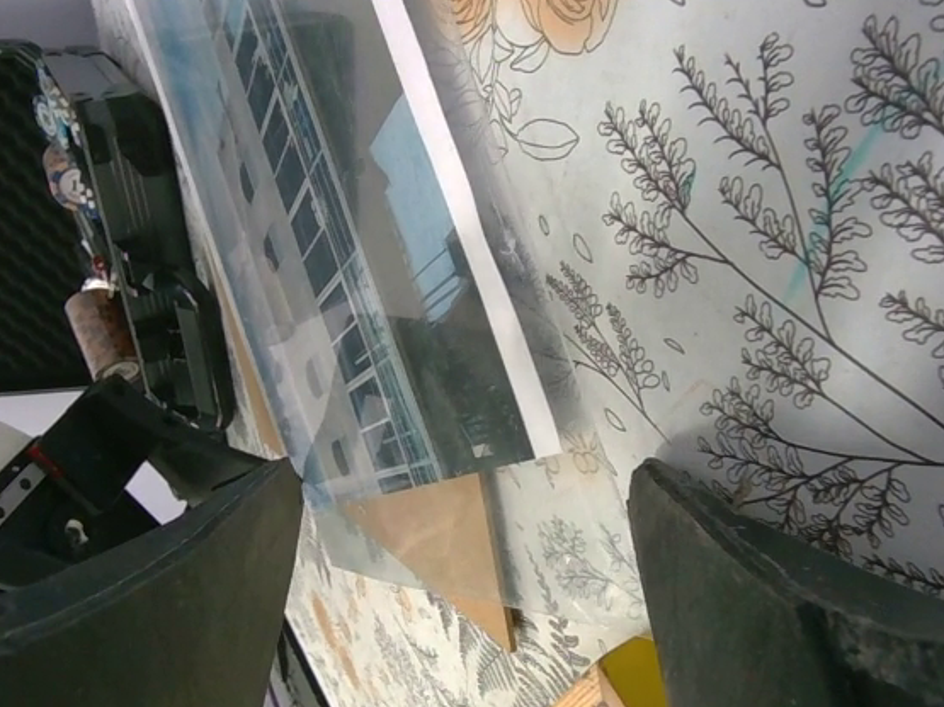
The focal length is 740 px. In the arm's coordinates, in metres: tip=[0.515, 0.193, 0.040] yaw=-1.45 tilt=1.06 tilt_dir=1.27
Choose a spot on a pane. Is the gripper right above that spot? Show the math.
Pane: pixel (318, 259)
Going straight down, the gripper lands at: (587, 421)
Offset right in the image ≈ -0.149 m
Offset up in the image ≈ -0.007 m (measured in the arm's xy plane; from this camera angle, the point appears above the landing spot)
Image right, in the arm's axes = (cos(yaw), sin(yaw)) = (cos(-1.45), sin(-1.45)) = (0.121, -0.993)
Image up, in the arm's axes = (-sin(yaw), cos(yaw)) = (0.993, 0.121)
Move = offset right × image right + offset up × image up = -0.149 × (0.121, -0.993) + (-0.007) × (0.993, 0.121) = (-0.025, 0.147) m
Goal = tip + move = (0.515, 0.193) + (-0.025, 0.147) = (0.490, 0.340) m
Length of the move = √((-0.025)² + 0.147²) = 0.149 m
Lined up (within 0.02 m)? 0.149 ≥ 0.02, so no
